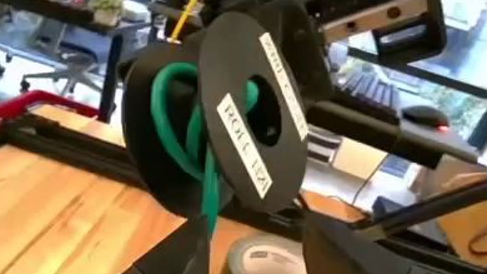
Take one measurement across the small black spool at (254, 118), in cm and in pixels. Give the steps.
True span ≈ 6.5 cm
Edges: (231, 13), (274, 210)
Span in the image = sqrt((274 - 231)^2 + (210 - 13)^2) = 202 px
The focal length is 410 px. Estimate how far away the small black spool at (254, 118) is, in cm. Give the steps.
Distance = focal length * true span / span in the image = 410 * 6.5 / 202 = 13.2 cm
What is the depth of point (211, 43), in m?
0.12
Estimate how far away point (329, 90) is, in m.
0.21
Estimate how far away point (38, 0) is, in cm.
179.3
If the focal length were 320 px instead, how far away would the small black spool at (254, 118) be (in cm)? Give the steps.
Distance = focal length * true span / span in the image = 320 * 6.5 / 202 = 10.3 cm
